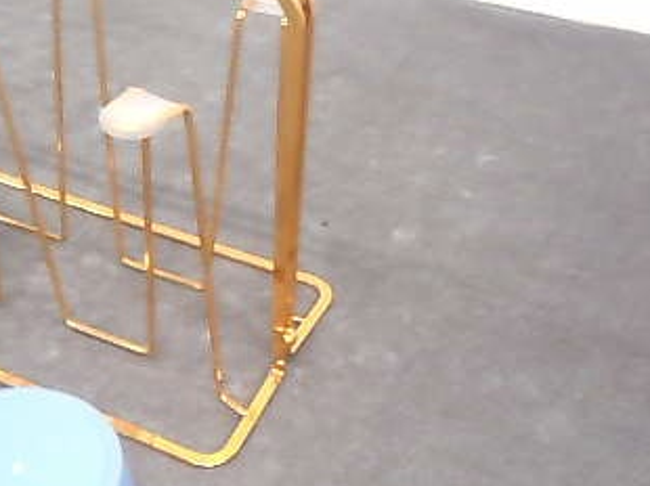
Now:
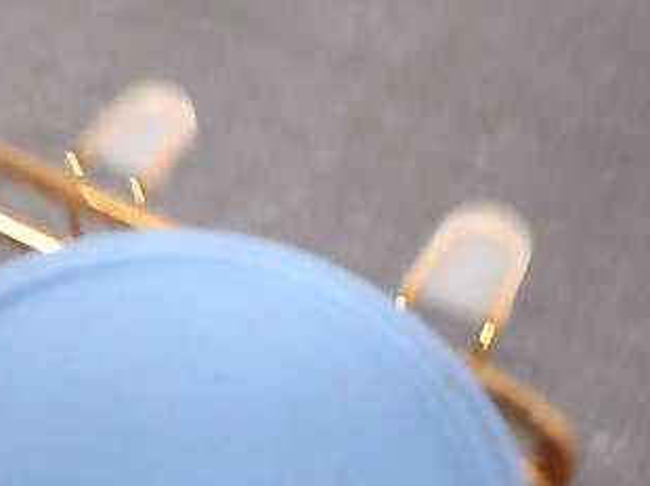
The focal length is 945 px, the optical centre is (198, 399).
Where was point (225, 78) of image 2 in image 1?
[140, 60]
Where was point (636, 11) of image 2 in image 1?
[422, 22]
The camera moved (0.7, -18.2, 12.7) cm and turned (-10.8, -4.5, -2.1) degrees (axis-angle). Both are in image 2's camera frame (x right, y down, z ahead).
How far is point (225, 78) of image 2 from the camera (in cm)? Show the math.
In image 1: (140, 60)
Lens distortion: small
Corrected for the turn = (140, 60) rotated by (10.8, 4.5, 2.1) degrees = (230, -159)
Disparity in y = -159 - 78 = -237 px
Pixels from centre = -159 - 399 = -558 px
Depth = (focal length × move down - pixels from centre × move ahead) / disparity = (945 × (-18.2) - (-558) × 12.7) / (-237) = (-17199 - (-7086.6)) / (-237) = -10112.4 / (-237) = 42.7 cm
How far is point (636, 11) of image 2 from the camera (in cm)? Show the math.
In image 1: (422, 22)
Lens distortion: small
Corrected for the turn = (422, 22) rotated by (10.8, 4.5, 2.1) degrees = (549, -205)
Disparity in y = -205 - 11 = -216 px
Pixels from centre = -205 - 399 = -604 px
Depth = (focal length × move down - pixels from centre × move ahead) / disparity = (945 × (-18.2) - (-604) × 12.7) / (-216) = (-17199 - (-7670.8)) / (-216) = -9528.2 / (-216) = 44.1 cm
